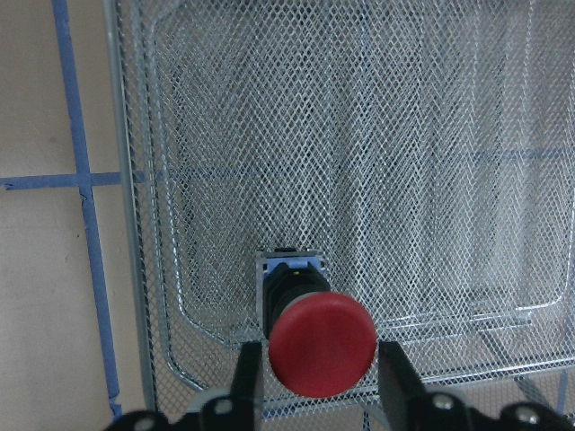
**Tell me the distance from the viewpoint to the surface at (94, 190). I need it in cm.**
33.7 cm

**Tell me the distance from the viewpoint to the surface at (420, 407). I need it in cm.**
11.0 cm

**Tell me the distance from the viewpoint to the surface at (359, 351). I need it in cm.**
14.7 cm

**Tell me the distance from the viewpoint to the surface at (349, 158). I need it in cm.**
28.3 cm

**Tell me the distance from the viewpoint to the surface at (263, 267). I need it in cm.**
24.9 cm

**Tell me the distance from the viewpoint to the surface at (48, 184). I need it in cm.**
32.9 cm

